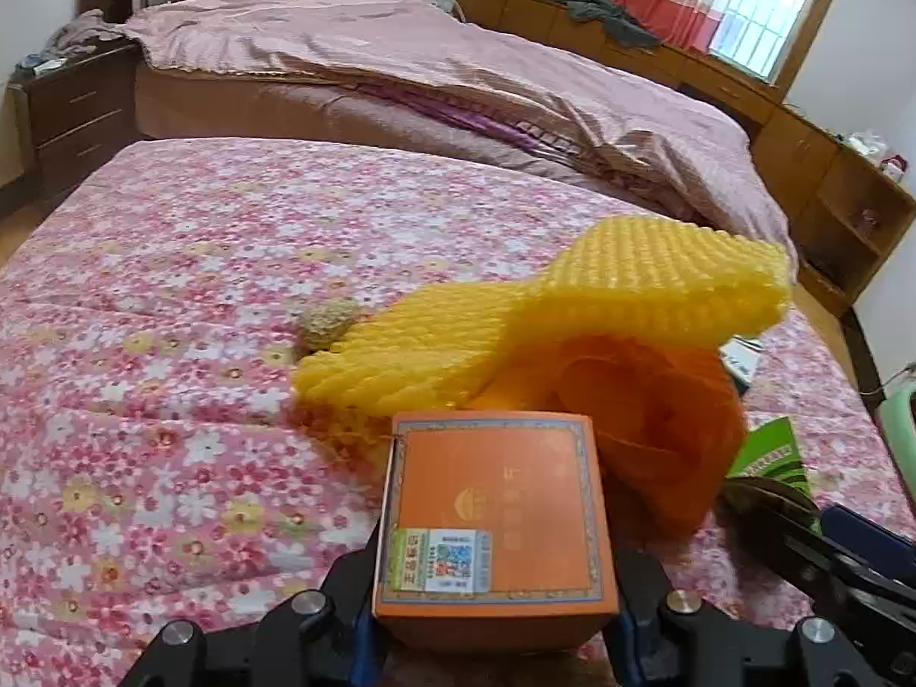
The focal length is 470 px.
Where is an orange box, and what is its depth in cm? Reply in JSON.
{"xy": [493, 535], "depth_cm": 8.4}
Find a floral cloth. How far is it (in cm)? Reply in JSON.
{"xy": [113, 463], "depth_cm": 10.7}
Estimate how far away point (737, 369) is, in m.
0.196
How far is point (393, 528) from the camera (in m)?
0.084
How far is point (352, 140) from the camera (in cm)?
74.6
